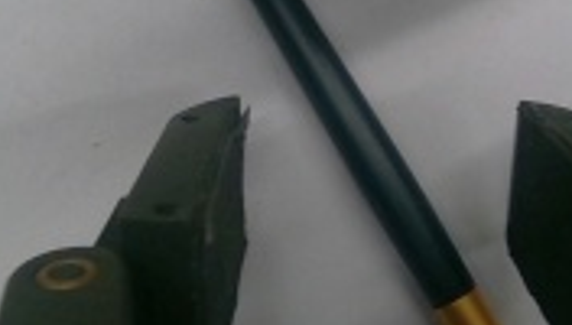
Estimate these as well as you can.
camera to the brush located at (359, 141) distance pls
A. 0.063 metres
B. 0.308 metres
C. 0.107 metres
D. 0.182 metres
C.
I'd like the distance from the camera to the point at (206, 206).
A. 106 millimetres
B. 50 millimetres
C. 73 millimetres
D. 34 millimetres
C.
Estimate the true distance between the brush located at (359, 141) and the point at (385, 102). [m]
0.010 metres
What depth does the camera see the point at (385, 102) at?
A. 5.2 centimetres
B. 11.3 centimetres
B.
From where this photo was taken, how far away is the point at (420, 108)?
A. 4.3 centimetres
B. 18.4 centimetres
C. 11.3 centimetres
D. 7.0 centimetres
C.
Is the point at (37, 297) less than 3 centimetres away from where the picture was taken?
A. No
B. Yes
A.
